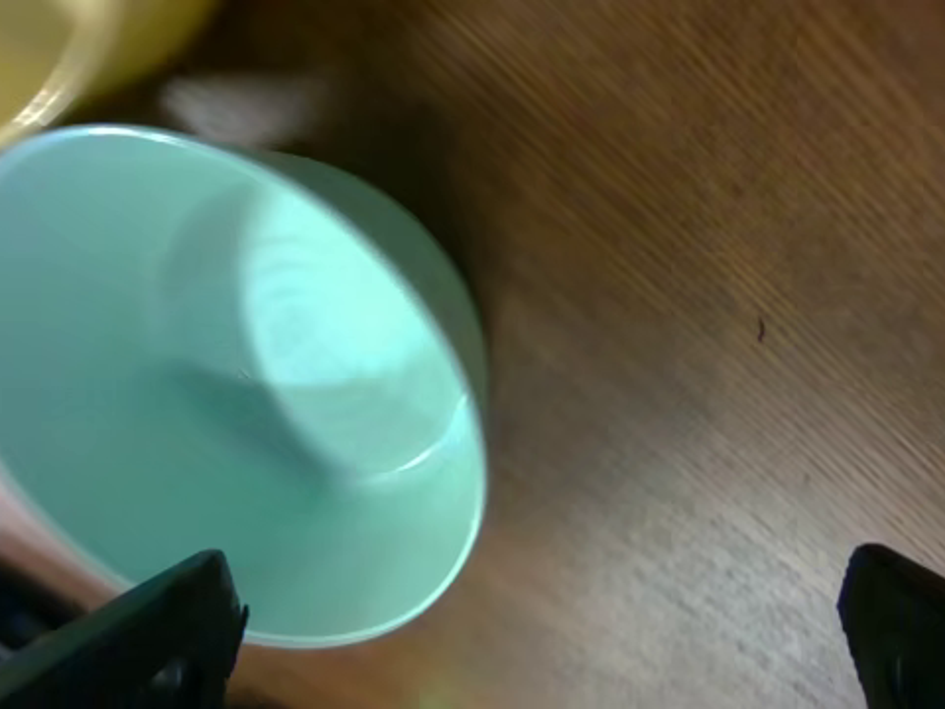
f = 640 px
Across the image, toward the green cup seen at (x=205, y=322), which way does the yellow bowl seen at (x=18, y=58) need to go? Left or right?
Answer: right
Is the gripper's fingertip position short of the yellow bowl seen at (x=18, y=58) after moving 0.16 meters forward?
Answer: No.
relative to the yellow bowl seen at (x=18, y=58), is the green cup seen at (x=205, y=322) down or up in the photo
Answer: down
